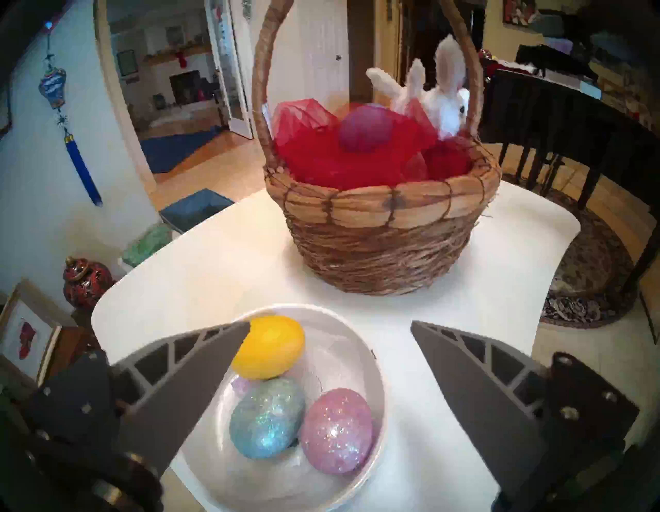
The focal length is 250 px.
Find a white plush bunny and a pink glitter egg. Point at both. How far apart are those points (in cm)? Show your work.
White plush bunny: at (440, 103), depth ~ 25.1 cm
Pink glitter egg: at (335, 431), depth ~ 12.4 cm
Gap in the image plane ~ 28.4 cm
Depth gap = 25.1 - 12.4 = 12.7 cm
Straight-line distance = sqrt(gap in the image plane**2 + depth gap**2) = sqrt(28.4**2 + 12.7**2) = 31.1 cm
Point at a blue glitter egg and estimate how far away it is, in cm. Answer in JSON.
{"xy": [266, 418], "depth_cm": 13.4}
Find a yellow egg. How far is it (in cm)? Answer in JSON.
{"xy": [269, 346], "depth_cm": 15.2}
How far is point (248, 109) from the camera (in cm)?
306.7
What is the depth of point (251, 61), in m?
2.633
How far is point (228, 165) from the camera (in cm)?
264.1
